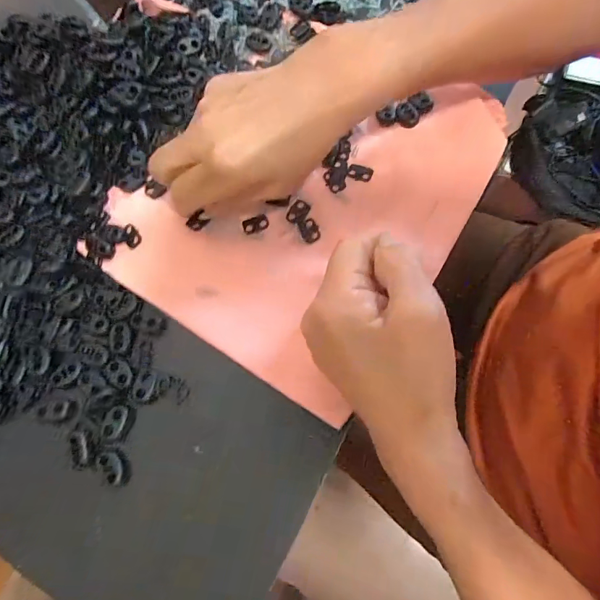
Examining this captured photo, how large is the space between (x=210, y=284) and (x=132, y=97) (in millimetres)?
156

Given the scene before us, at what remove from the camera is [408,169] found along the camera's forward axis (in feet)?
0.954

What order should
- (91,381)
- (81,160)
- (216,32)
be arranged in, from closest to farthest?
(91,381), (81,160), (216,32)

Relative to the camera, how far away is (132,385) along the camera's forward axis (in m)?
0.261

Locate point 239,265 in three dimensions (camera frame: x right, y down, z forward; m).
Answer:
(-0.041, -0.024, 0.286)

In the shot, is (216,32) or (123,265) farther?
(216,32)

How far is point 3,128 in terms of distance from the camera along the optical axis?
30.9 centimetres

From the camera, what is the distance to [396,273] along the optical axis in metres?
0.194

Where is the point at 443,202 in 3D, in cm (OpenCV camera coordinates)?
(9.8, -6.7, 27.6)

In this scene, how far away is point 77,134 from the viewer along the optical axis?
30.0 cm

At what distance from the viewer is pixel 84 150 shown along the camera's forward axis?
30.0 centimetres

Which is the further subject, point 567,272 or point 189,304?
point 567,272

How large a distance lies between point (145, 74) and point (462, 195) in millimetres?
253

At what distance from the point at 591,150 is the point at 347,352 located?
590 mm

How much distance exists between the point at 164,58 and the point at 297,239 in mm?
186

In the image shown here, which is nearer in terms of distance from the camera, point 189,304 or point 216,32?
point 189,304

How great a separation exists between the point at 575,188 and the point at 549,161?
5.4 cm

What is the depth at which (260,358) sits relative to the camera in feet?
0.845

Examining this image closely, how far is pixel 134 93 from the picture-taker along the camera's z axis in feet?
1.002

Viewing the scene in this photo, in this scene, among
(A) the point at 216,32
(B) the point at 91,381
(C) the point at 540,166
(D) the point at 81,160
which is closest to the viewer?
(B) the point at 91,381

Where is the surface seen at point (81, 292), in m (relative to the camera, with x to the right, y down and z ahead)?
(-0.146, -0.005, 0.281)

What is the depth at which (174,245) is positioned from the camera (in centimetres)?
29.1

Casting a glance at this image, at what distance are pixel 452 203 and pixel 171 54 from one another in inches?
9.79
